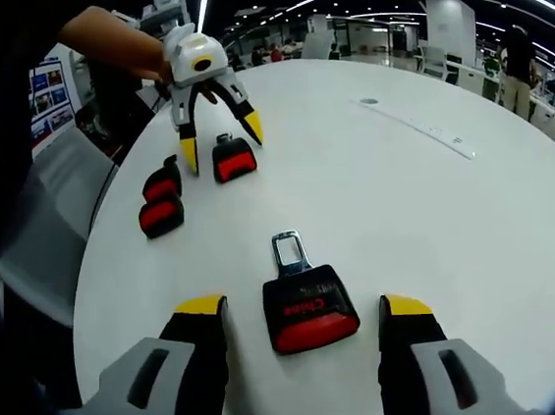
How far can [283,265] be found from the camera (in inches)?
5.50

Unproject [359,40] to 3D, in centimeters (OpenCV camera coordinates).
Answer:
(227.7, -496.7, 429.1)

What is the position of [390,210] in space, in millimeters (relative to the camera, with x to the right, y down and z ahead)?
(99, 3, 164)

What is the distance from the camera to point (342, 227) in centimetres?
16.4

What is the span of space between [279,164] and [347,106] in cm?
23.9

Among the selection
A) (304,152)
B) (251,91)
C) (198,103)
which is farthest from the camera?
(198,103)

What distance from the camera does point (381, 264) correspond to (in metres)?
0.13

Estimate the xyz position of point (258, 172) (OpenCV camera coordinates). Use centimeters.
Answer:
(-2.3, -4.3, 25.0)

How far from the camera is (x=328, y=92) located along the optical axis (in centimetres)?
46.8

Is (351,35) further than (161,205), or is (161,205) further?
(351,35)

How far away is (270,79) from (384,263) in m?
0.87

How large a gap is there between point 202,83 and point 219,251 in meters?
0.25

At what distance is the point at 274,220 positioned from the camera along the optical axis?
187 millimetres

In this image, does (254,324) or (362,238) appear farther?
(362,238)

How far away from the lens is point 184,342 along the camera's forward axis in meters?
0.06

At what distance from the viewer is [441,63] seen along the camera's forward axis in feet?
4.87

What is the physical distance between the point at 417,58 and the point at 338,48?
10.845 feet

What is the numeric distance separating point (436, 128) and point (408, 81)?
0.45 m

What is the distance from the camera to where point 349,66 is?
0.80 metres

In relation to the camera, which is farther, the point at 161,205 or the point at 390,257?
the point at 161,205

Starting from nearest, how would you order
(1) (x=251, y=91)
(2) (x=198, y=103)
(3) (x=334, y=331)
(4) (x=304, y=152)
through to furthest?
(3) (x=334, y=331) → (4) (x=304, y=152) → (1) (x=251, y=91) → (2) (x=198, y=103)

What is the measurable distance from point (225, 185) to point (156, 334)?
179mm

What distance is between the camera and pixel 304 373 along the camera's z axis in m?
0.09
